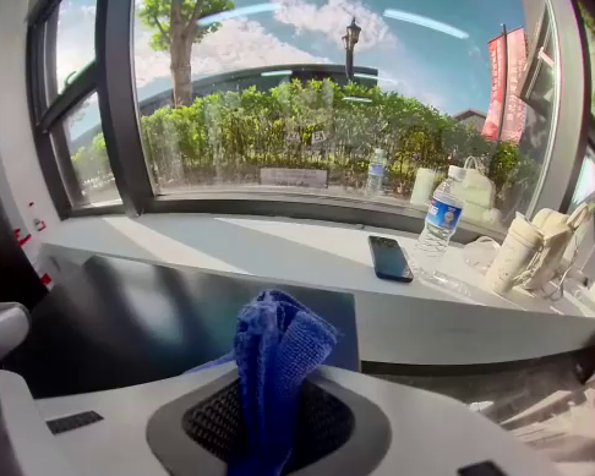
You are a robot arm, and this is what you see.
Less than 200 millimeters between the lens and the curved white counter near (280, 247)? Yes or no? no
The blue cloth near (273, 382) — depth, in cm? 6.5 centimeters
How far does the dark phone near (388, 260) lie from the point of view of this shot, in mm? 400 millimeters
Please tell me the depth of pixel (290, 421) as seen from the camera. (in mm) 62 millimeters
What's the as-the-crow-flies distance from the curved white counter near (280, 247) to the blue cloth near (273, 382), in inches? 14.7 inches
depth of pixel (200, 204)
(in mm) 608 millimeters
